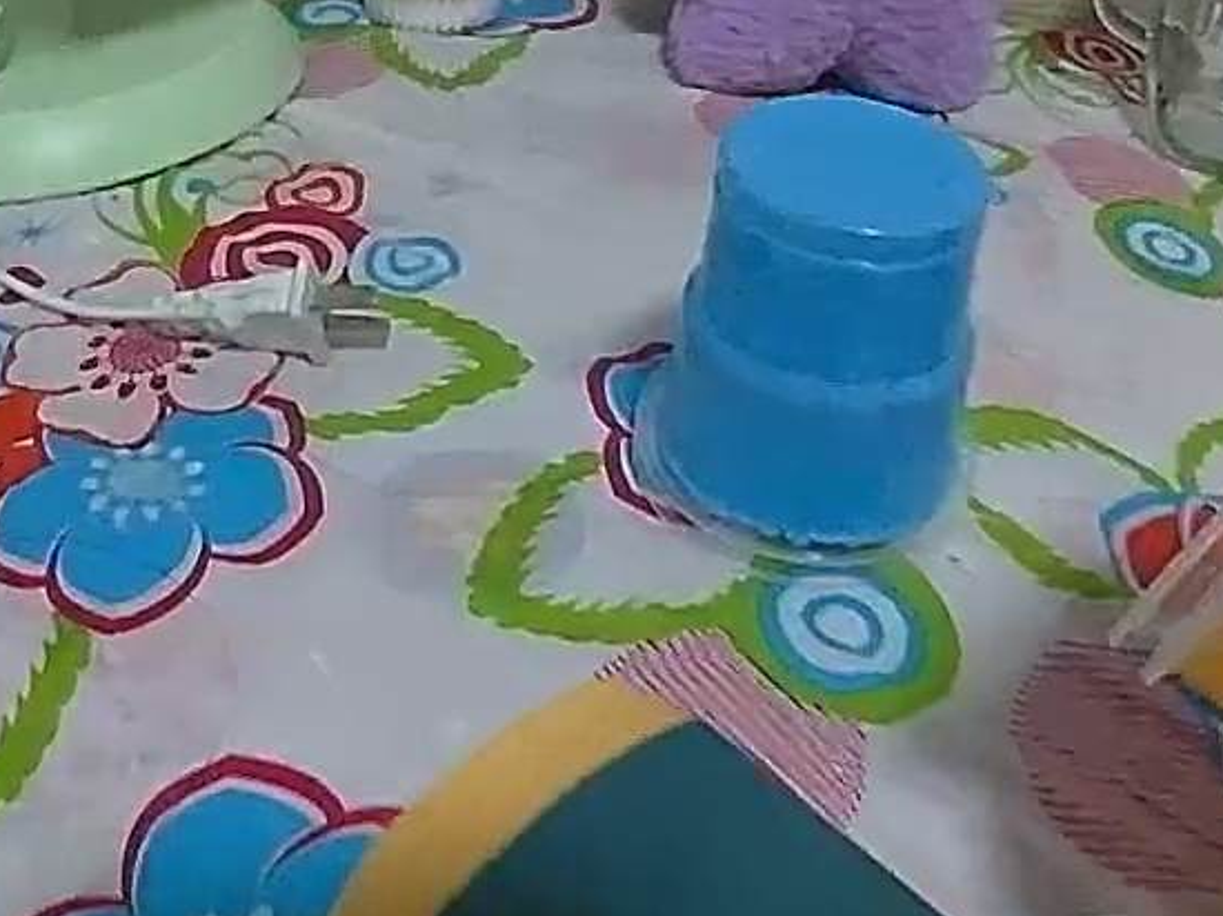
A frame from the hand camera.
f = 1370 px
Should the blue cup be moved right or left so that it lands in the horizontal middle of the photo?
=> left
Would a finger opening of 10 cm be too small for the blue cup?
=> nope
